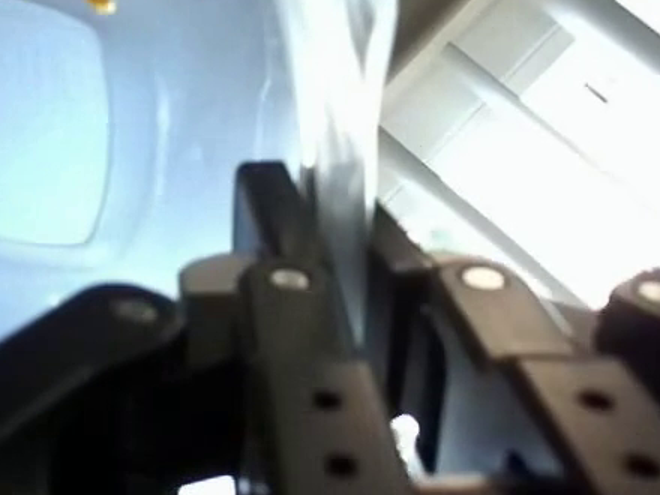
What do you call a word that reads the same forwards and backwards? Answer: A word that reads the same in both directions is called a palindrome.
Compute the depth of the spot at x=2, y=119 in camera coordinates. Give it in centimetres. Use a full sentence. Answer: The depth of the spot at x=2, y=119 is 21cm.
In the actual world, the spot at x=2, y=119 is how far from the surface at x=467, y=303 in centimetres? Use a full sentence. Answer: From the spot at x=2, y=119 to the surface at x=467, y=303 it is 12cm.
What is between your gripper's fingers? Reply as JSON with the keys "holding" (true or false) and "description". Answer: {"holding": true, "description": "a shiny, clear or whitish piece of thin material"}
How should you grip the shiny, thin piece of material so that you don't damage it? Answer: Gently, with a light, steady squeeze.
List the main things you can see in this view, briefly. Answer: Dark gripper fingers, shiny thin material, pale blue translucent surface, white ridged surface
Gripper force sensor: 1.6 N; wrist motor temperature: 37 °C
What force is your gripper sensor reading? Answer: 1.6 N
